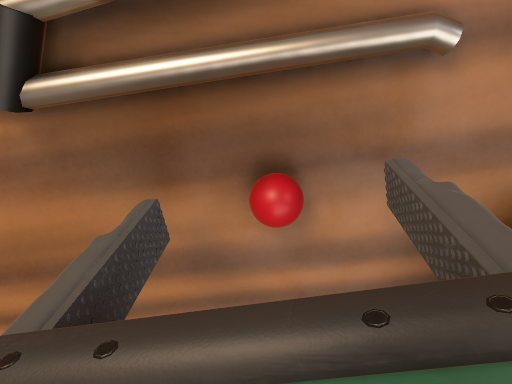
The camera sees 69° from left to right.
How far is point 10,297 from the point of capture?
25.4 centimetres

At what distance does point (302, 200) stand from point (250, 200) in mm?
27

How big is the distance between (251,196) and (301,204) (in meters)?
0.03

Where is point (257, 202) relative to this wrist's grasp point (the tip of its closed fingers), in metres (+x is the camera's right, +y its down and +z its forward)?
(-0.007, 0.000, 0.006)

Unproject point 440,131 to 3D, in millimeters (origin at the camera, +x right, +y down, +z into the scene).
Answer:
(98, -32, 199)

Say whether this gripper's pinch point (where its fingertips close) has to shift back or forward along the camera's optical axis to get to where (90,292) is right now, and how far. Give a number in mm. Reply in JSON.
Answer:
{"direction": "back", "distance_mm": 65}

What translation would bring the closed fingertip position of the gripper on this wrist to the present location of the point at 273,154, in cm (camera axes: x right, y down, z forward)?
(0.2, -2.6, 2.3)

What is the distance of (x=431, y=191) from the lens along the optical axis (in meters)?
0.13

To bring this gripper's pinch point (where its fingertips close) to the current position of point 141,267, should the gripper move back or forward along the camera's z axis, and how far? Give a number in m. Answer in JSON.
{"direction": "back", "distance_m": 0.027}

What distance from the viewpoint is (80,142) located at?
212 mm

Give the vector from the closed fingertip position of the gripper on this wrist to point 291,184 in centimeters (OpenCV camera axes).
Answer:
(1.1, -0.9, 0.7)

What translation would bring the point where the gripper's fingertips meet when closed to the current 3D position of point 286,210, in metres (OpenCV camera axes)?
(0.008, 0.004, 0.003)

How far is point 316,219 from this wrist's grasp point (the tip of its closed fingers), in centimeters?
4.7

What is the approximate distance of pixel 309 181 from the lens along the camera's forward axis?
0.699 feet

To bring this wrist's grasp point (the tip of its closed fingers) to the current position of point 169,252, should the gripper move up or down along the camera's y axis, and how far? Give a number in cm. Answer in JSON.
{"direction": "down", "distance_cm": 3.3}

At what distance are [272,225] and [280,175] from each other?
0.087 feet

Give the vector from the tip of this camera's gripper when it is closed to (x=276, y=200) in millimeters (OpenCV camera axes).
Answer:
(3, -1, 2)

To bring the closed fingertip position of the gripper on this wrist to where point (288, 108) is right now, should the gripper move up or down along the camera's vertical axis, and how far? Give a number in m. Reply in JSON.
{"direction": "up", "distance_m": 0.049}

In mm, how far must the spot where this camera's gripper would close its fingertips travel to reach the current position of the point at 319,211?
46

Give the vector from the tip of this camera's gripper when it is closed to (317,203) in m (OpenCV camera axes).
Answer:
(0.028, 0.002, 0.032)
